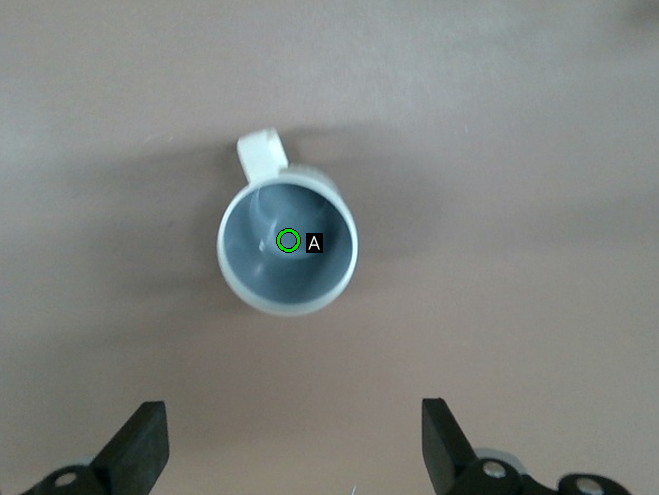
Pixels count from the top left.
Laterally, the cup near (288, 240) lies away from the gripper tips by 1.7 cm to the left.
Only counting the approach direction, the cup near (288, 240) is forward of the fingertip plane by 19.9 cm.
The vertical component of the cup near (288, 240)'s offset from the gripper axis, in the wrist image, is 4.3 cm up.
